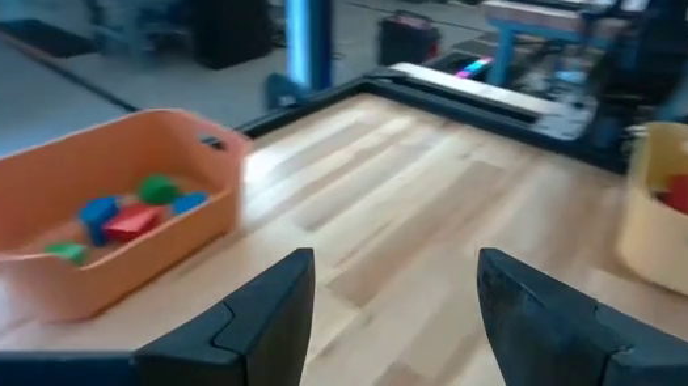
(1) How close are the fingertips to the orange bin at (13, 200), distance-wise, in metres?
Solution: 0.383 metres.
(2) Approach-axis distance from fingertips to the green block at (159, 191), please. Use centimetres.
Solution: 28.5 centimetres.
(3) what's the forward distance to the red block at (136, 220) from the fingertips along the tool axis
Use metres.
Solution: 0.241 metres.
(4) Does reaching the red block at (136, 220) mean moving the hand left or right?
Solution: Left.
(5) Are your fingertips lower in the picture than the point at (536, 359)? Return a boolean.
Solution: False.
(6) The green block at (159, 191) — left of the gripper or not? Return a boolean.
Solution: True
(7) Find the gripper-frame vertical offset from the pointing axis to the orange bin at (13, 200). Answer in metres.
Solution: 0.067 metres down.
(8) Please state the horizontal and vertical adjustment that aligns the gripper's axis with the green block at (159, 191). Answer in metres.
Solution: 0.205 metres left, then 0.079 metres down.
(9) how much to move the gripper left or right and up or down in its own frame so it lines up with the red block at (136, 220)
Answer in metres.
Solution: 0.207 metres left, then 0.090 metres down.
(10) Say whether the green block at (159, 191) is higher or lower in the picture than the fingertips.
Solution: Higher.
